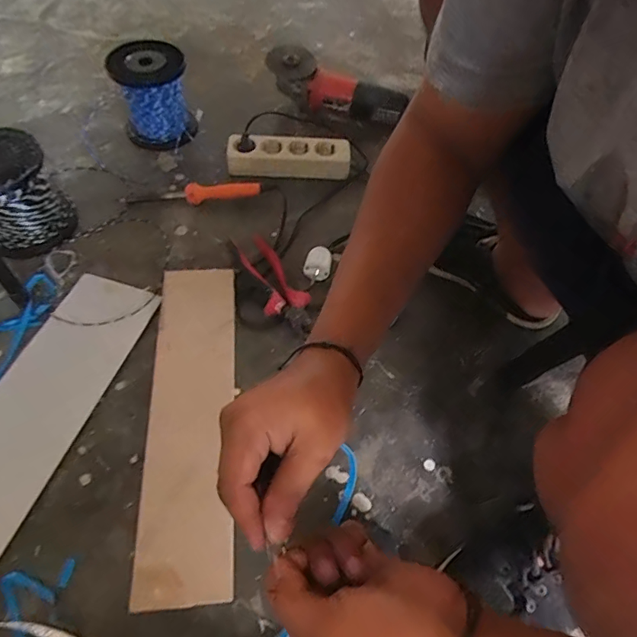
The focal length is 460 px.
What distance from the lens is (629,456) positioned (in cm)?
16.4

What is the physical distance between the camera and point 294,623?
0.810ft

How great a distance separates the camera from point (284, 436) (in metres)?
0.280

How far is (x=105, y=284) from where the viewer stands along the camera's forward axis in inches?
25.25

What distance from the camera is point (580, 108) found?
250 mm

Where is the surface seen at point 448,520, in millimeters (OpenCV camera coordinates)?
(139, 216, 496)

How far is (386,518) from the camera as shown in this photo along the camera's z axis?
1.641 ft

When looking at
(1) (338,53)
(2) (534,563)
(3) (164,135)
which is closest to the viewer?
(2) (534,563)

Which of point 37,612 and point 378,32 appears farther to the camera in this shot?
point 378,32

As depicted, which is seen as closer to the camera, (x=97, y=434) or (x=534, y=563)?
(x=534, y=563)

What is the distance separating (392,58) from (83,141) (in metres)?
0.664

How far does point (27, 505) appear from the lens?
49.1 cm

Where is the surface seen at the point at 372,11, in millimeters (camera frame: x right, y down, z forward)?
(133, -761, 1152)

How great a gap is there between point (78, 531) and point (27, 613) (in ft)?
0.250

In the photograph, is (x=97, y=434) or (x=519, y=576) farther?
(x=97, y=434)

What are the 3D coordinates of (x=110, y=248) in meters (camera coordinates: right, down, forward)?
(-0.304, -0.102, 0.678)

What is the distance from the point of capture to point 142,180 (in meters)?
0.770

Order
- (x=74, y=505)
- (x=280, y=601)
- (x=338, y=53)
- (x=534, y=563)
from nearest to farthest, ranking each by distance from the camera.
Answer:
(x=280, y=601)
(x=534, y=563)
(x=74, y=505)
(x=338, y=53)

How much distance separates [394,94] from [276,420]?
76.8 centimetres

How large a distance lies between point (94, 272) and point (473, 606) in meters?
0.602

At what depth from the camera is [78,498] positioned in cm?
49.2

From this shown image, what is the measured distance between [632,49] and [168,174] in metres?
0.703

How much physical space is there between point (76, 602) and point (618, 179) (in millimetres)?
552
